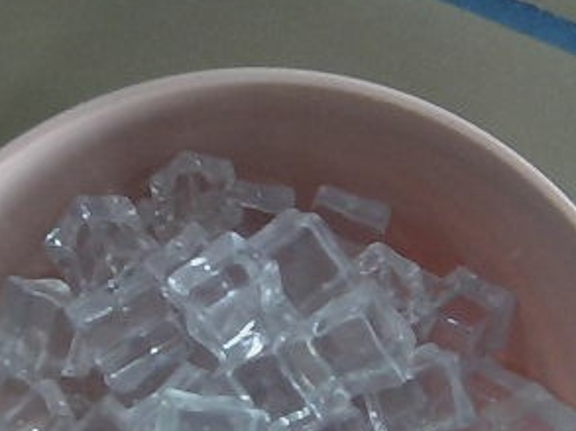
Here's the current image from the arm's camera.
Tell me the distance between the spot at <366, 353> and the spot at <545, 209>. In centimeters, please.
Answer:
Approx. 5.6 cm.
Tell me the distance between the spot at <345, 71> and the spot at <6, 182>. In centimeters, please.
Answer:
Approx. 14.2 cm.
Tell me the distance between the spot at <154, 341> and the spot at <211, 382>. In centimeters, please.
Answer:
Approx. 1.9 cm.
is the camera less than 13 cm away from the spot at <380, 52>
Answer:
No.
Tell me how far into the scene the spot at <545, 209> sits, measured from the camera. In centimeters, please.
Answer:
Approx. 22.0 cm.
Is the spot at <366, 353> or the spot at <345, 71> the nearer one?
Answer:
The spot at <366, 353>.
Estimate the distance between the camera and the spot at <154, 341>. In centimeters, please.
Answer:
Approx. 23.6 cm.
